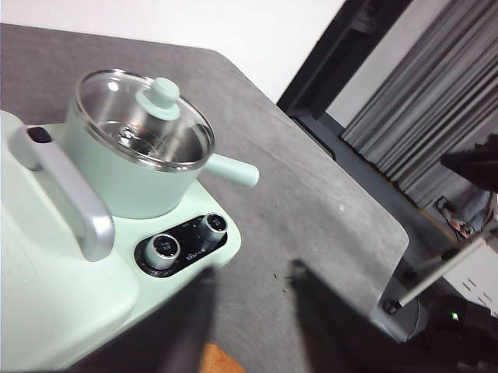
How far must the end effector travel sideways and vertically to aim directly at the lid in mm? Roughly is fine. left: 112 mm, up: 5 mm
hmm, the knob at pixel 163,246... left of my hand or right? left
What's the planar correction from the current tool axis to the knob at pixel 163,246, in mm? left: 95 mm, down: 115 mm
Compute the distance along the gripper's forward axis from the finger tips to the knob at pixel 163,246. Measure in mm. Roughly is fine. 216 mm
